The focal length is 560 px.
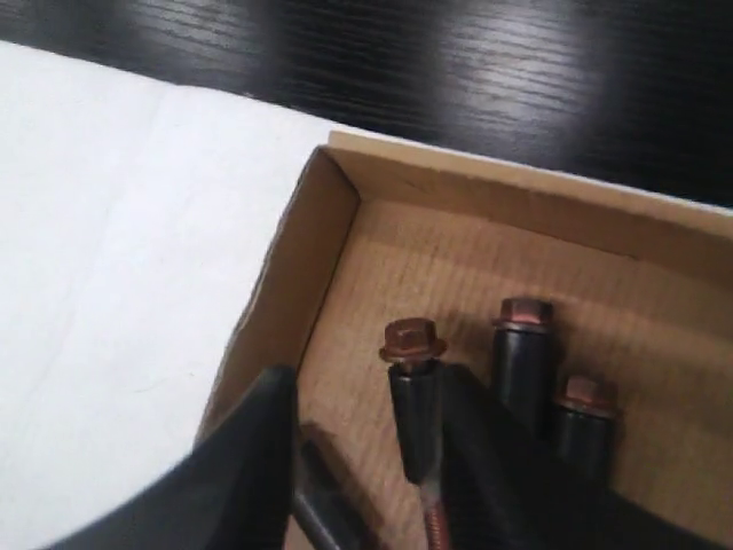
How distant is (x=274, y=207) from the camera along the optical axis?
231 millimetres

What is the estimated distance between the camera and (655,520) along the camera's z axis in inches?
2.59

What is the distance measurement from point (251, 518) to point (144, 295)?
19.0 centimetres

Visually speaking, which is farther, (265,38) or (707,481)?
(265,38)

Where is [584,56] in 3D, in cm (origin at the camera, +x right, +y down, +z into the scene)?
(7.8, -7.0, 20.4)

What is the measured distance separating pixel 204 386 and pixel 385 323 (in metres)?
0.08

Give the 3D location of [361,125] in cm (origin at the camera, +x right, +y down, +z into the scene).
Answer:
(-0.2, -5.1, 22.6)

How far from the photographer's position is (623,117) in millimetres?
195

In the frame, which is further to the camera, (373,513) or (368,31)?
(368,31)

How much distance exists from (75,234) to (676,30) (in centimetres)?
26.2

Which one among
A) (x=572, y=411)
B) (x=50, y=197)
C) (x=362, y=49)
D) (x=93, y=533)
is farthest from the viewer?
(x=50, y=197)

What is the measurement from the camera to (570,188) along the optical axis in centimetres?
15.5

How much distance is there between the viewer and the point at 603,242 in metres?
0.17

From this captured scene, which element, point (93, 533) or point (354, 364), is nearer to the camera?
point (93, 533)

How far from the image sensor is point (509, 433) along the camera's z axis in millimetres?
88

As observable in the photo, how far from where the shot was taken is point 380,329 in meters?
0.21

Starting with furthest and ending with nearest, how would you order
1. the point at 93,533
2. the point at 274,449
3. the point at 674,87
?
the point at 674,87 → the point at 274,449 → the point at 93,533

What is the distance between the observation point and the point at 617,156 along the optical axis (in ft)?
0.63

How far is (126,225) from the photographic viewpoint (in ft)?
0.84

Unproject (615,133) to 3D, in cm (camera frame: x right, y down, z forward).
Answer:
(8.6, -4.0, 19.4)

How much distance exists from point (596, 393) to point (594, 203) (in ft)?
0.19

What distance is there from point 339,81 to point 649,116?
118mm

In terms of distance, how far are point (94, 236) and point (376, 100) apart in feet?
0.47
